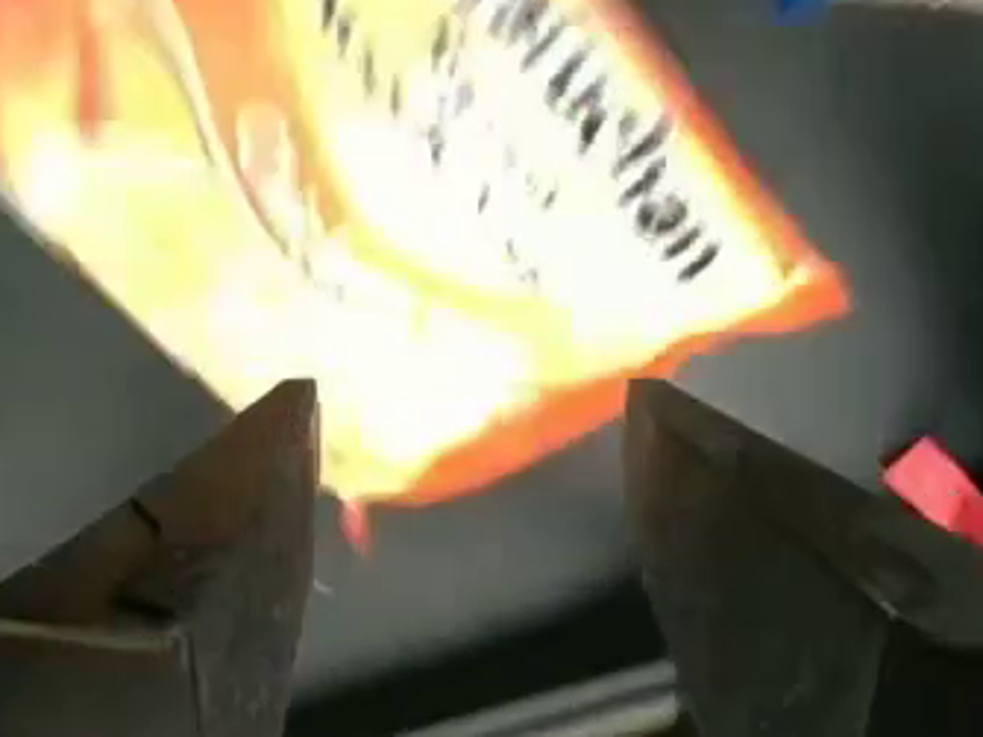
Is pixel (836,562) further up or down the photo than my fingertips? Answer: down
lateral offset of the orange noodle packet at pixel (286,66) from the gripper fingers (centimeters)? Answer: left 3.0 cm
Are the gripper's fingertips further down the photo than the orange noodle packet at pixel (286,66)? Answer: yes
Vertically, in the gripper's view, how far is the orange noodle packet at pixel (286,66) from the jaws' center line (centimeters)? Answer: up 3.2 cm
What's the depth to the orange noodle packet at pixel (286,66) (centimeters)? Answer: 16.2 cm
